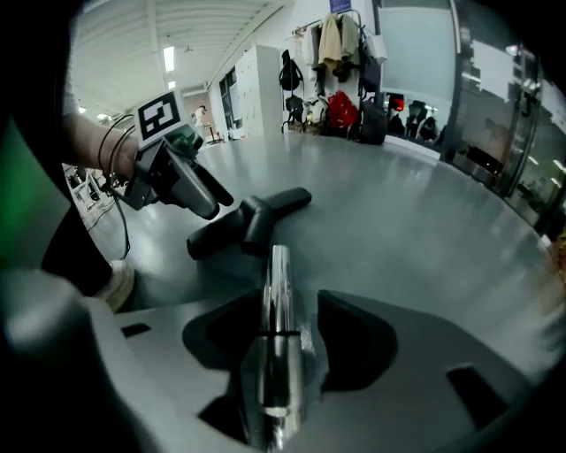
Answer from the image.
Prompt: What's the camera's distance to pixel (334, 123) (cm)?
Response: 117.6 cm.

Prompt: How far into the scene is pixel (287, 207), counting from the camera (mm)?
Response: Somewhere near 270 mm.

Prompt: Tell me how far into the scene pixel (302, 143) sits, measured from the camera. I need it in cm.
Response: It's roughly 95.5 cm from the lens.

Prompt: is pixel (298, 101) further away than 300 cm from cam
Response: Nope.

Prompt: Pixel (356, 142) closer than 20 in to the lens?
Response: Nope.

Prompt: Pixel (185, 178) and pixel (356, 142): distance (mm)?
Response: Somewhere around 1433 mm.

